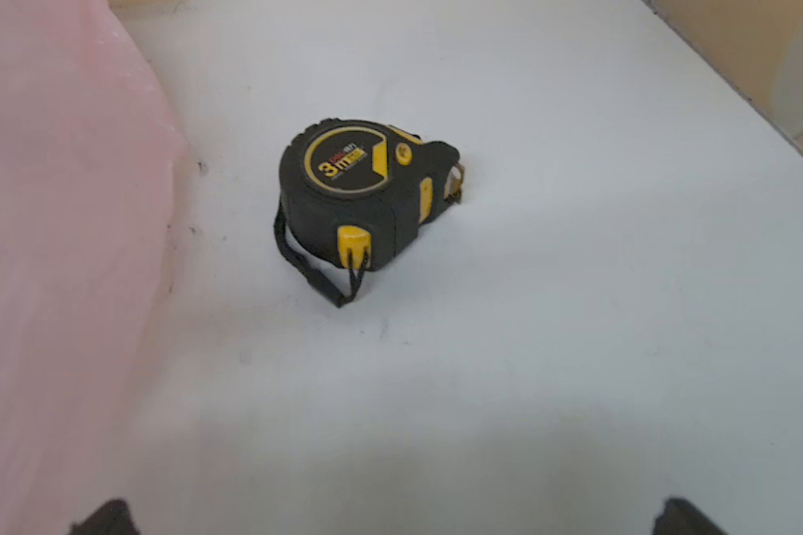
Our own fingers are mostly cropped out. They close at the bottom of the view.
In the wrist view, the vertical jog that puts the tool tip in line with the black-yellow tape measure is 6 mm up.
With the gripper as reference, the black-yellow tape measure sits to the left.
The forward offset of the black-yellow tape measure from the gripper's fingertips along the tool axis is 128 mm.
